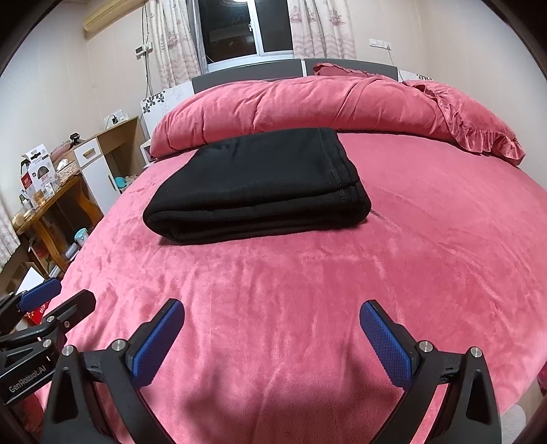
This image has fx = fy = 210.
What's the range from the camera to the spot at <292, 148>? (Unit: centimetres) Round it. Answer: About 31 cm.
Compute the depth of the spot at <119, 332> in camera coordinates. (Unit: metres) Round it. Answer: About 0.19 m.
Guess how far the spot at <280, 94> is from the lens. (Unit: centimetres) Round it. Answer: About 56 cm.
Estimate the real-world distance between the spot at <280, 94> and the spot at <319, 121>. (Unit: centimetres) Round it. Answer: About 15 cm.
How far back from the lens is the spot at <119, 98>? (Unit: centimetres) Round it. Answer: About 137 cm.
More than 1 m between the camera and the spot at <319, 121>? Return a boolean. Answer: False
